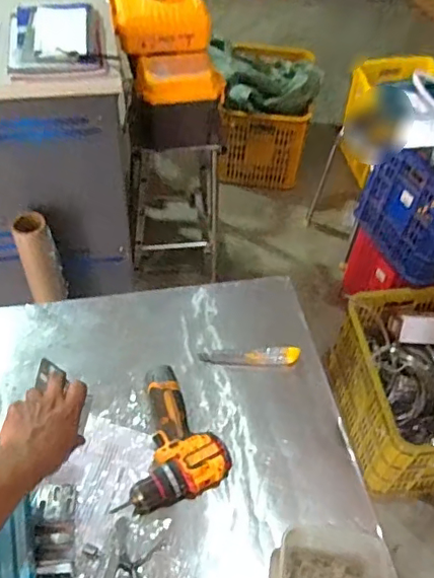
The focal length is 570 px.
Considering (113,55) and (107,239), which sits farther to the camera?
(107,239)

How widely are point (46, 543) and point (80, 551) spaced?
0.049 meters

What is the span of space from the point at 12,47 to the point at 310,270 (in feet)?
4.130

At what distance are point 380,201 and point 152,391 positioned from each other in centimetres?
116.9

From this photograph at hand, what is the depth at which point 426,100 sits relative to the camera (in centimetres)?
164.9

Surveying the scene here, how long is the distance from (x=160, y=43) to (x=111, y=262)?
23.43 inches

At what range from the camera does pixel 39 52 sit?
53.29 inches

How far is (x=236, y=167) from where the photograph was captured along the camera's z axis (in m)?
2.451

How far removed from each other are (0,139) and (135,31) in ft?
1.541

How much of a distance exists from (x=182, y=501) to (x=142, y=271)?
4.064ft

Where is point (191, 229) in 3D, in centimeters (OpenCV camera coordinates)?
(-10.4, -22.1, 230.5)

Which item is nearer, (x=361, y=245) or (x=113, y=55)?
(x=113, y=55)

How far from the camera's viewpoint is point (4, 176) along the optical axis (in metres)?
1.540

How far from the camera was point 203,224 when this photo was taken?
2199 mm

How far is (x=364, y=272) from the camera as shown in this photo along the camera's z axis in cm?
203.8

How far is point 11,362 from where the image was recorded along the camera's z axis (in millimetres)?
965

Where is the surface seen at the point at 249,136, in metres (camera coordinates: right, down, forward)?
(0.127, -0.582, 2.375)

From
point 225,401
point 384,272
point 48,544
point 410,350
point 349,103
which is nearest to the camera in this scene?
point 48,544

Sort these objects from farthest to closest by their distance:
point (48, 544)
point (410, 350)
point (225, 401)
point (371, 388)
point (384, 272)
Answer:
point (384, 272) → point (410, 350) → point (371, 388) → point (225, 401) → point (48, 544)

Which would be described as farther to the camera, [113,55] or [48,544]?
[113,55]

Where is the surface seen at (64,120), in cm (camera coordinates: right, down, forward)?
(-36.9, -39.6, 144.7)

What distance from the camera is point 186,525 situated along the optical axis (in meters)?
0.780

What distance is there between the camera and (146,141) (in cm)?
177.1
